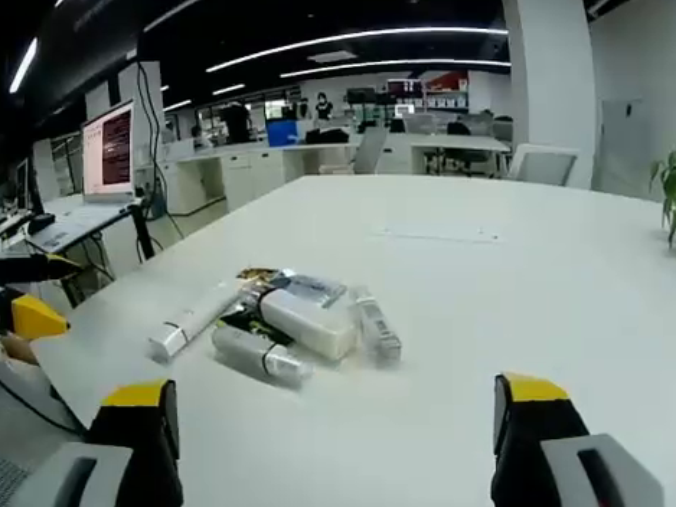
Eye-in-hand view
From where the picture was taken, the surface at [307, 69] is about 511 centimeters away.
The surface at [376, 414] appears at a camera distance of 25 centimeters.
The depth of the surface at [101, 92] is 301 centimeters.
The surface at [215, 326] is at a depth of 39 centimeters.
